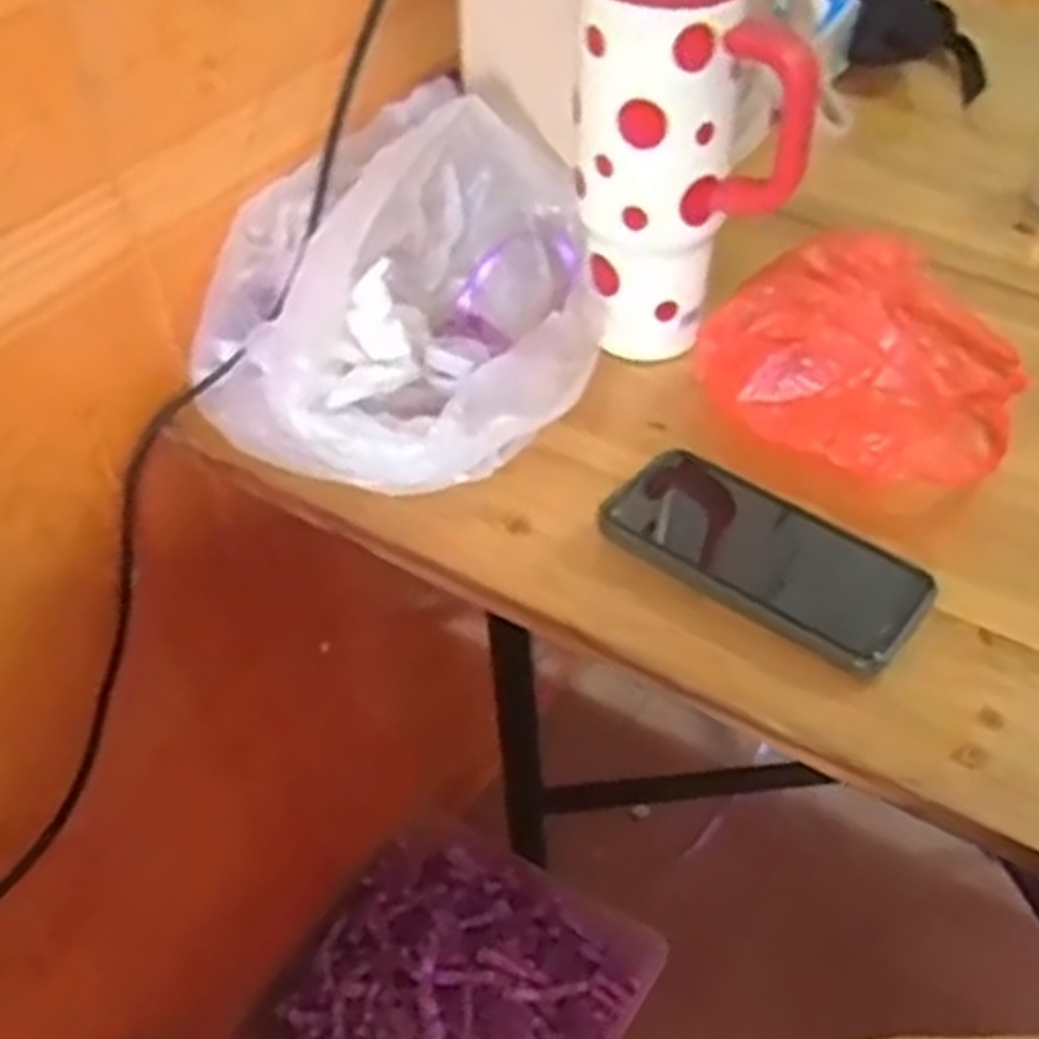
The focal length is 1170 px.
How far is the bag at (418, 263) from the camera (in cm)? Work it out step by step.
Endpoints: (418, 87), (418, 495)
Real size ≈ 22.4 cm
Size in the image = 495 - 87 = 408 px
Depth = focal length * real size / size in the image = 1170 * 22.4 / 408 = 64.2 cm
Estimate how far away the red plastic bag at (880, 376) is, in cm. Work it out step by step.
Endpoints: (695, 372), (1026, 374)
Real size ≈ 19.1 cm
Size in the image = sqrt((1026 - 695)^2 + (374 - 372)^2) = 331 px
Depth = focal length * real size / size in the image = 1170 * 19.1 / 331 = 67.5 cm
